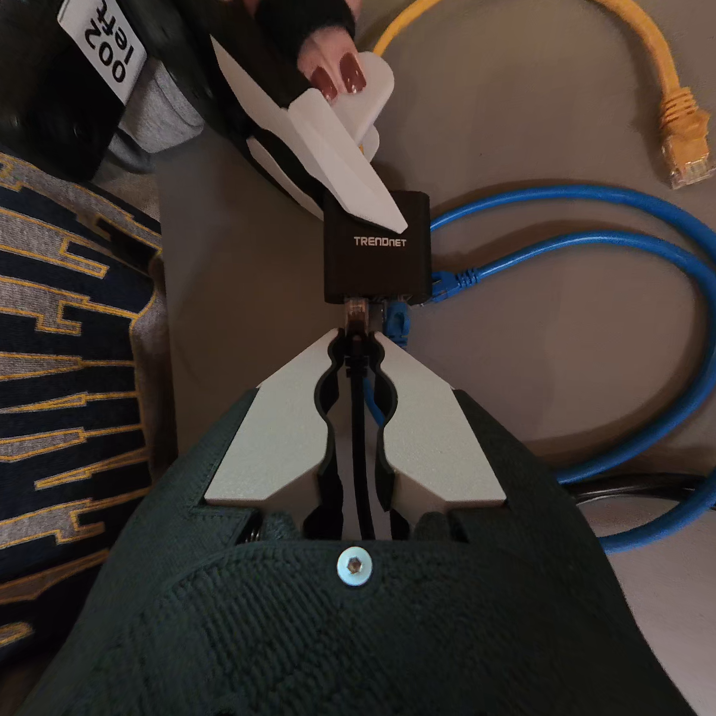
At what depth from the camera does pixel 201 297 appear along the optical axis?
22.5 centimetres

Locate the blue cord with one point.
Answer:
(709,351)

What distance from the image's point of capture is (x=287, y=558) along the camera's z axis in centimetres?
5.1

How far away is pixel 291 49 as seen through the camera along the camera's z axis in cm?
11.6

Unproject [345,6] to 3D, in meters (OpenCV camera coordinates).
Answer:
(-0.005, -0.135, 0.116)

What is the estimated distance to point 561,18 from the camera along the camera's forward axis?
0.502 ft

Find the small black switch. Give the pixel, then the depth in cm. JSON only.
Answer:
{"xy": [377, 263], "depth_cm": 13.8}

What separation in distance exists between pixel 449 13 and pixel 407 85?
0.139ft

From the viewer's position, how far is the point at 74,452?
185 mm

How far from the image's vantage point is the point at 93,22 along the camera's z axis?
12.8 cm

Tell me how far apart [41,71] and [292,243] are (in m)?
0.121

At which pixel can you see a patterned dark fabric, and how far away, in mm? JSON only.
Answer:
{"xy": [58, 348], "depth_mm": 181}

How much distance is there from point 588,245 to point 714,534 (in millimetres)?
138

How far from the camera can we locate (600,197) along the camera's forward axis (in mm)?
141

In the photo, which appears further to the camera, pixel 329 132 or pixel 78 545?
pixel 78 545

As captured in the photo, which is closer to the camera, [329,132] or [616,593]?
[616,593]

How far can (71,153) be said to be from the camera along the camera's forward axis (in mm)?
139

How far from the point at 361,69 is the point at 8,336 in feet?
0.735

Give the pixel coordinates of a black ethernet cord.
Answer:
(358, 445)

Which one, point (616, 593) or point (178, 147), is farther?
point (178, 147)

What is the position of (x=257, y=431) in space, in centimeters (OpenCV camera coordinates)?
(-2.7, 2.0, 8.1)
